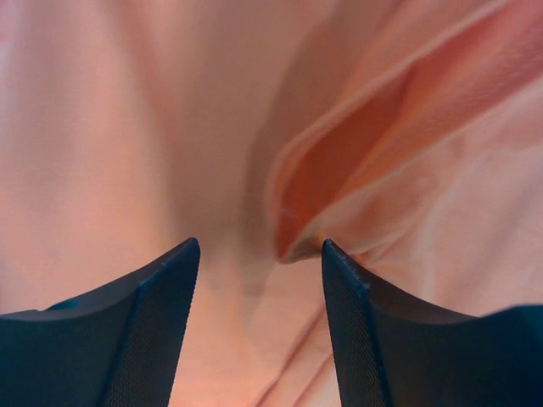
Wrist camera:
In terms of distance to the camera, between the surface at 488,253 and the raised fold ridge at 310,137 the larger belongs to the surface at 488,253.
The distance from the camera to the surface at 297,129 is 15.0 centimetres.
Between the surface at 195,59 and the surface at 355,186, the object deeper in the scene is the surface at 355,186.
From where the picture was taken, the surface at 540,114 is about 15.2 centimetres away.
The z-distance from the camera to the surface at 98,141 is 14.8 centimetres.
